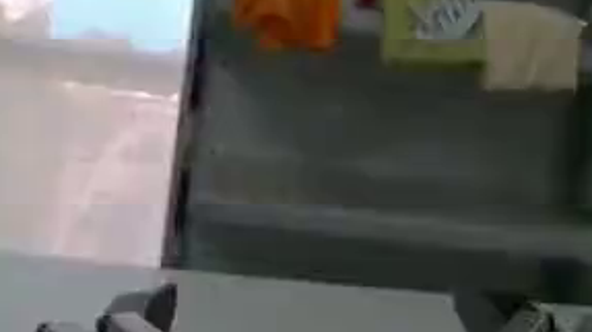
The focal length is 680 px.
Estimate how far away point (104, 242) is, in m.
1.773
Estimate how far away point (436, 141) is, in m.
1.615
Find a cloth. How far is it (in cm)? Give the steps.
Location: (531, 34)
Edges: (532, 5), (532, 87)
Span in the image = 87 - 5 = 82 px
Actual span ~ 15.0 cm
Distance = focal length * actual span / span in the image = 680 * 15.0 / 82 = 124.4 cm
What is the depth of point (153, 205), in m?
1.766
